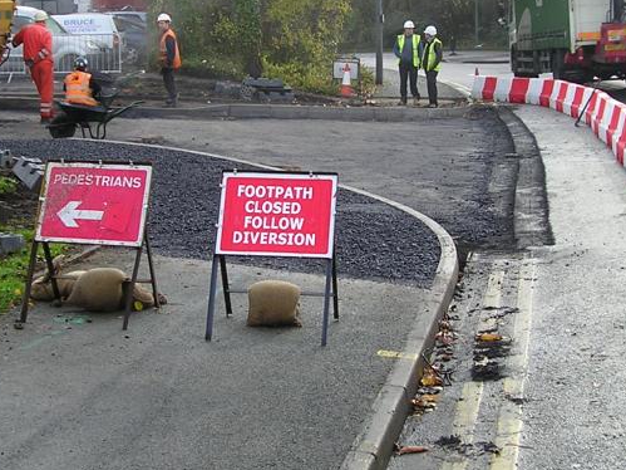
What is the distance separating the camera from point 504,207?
42.2 ft

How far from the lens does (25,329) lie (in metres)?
7.67

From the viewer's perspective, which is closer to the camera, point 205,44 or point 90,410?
point 90,410

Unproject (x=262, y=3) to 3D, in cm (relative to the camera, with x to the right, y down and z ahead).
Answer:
(-133, -615, 3106)

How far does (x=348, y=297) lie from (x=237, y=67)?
2351 centimetres

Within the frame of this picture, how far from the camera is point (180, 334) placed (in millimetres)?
7582

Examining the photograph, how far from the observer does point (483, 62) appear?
5950cm

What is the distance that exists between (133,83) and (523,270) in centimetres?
2041

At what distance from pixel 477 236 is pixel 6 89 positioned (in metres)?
18.5

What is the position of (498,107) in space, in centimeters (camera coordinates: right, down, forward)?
(408, -280, 2590)

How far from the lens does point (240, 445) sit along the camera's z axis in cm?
567

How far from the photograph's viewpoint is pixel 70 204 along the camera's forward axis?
7.93m

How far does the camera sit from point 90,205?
7.92 metres

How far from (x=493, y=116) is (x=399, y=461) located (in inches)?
765

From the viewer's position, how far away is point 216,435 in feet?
19.0

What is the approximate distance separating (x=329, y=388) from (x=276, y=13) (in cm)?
2520

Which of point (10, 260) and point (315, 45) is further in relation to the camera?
point (315, 45)

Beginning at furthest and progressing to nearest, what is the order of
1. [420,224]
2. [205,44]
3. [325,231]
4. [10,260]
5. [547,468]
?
[205,44] > [420,224] > [10,260] > [325,231] > [547,468]

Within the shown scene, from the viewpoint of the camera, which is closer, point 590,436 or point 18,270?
point 590,436

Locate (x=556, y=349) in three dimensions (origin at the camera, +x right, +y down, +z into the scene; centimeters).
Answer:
(154, 72, 752)

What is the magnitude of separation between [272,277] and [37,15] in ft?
62.9

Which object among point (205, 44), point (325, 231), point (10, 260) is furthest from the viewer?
point (205, 44)

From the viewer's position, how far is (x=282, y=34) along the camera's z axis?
31.3 m
